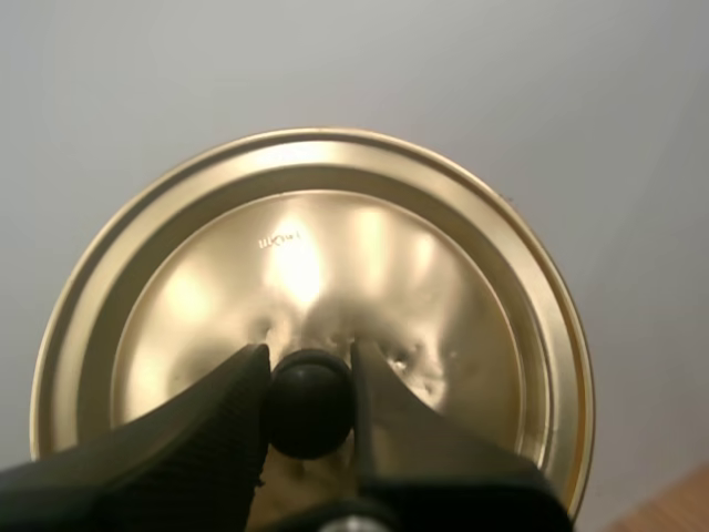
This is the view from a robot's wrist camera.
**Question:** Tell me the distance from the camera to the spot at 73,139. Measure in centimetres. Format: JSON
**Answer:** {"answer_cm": 31.3}

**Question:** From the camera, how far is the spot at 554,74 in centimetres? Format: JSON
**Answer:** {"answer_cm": 34.4}

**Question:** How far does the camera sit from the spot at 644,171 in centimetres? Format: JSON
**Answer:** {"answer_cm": 38.5}

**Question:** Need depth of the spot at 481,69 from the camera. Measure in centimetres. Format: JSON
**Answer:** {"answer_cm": 33.1}

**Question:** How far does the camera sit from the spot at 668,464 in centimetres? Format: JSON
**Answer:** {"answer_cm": 49.4}

